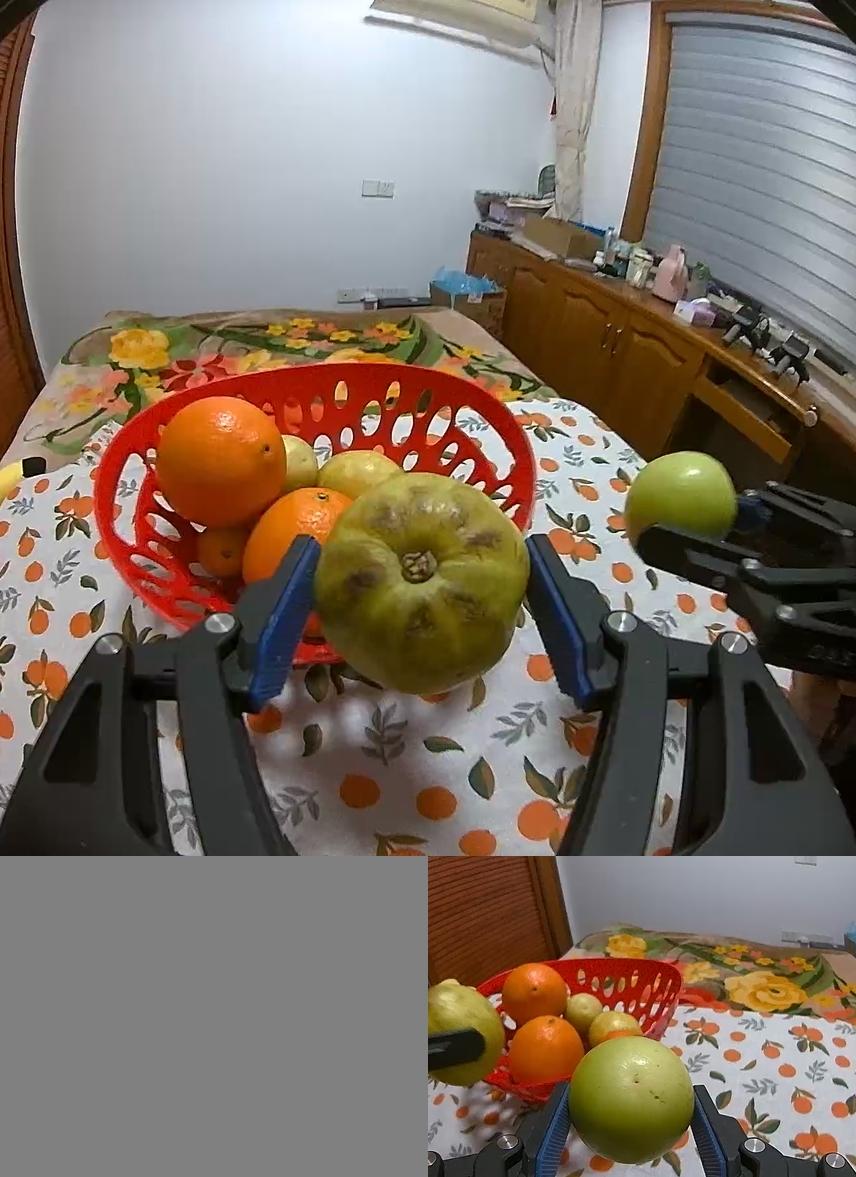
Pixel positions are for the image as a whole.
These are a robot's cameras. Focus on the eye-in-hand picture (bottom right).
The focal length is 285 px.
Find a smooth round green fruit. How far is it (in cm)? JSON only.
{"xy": [633, 1098], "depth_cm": 8.7}
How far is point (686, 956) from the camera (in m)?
1.25
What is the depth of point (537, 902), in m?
1.28
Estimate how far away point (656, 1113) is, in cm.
8.7
